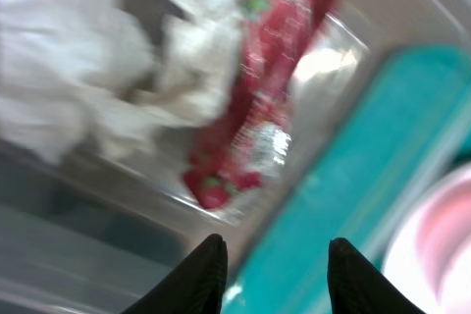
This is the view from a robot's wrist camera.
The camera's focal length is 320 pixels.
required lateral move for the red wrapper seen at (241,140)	Left
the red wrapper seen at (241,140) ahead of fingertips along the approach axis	8.8cm
